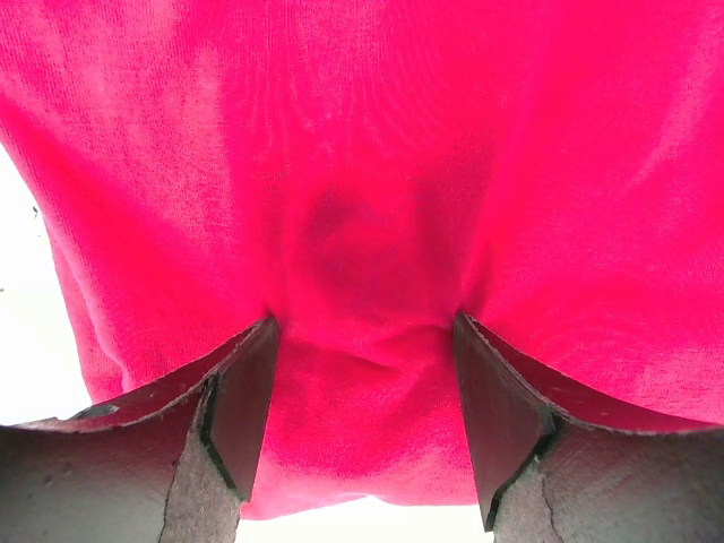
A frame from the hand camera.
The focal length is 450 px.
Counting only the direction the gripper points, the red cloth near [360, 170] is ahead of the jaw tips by 0.6 inches.
